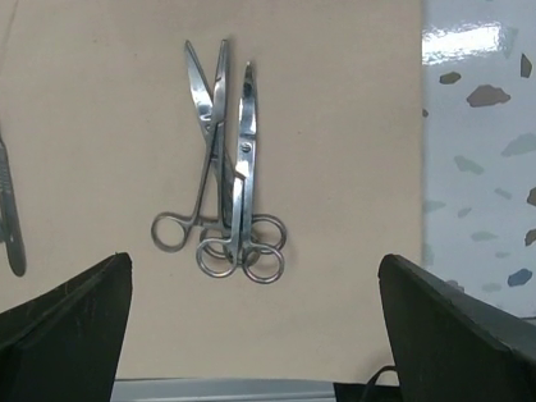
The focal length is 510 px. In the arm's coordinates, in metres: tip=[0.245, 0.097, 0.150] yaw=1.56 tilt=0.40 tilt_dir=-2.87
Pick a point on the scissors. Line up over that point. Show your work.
Scissors: at (221, 178)
Spot straight below the gripper: (288, 115)
Offset right in the picture ≈ -0.038 m
Offset up in the picture ≈ -0.039 m
Picture right, in the arm's axes = (cos(yaw), sin(yaw)) = (cos(1.56), sin(1.56)) = (0.011, 1.000)
Picture up, in the arm's axes = (-sin(yaw), cos(yaw)) = (-1.000, 0.011)
Move = offset right · picture right + offset up · picture up = -0.038 · (0.011, 1.000) + (-0.039) · (-1.000, 0.011) = (0.039, -0.038) m
Target = tip + move = (0.245, 0.097) + (0.039, -0.038) = (0.284, 0.059) m
Distance to move = √(0.039² + (-0.038)²) = 0.054 m
Lined up already (within 0.02 m)? 0.054 ≥ 0.02, so no
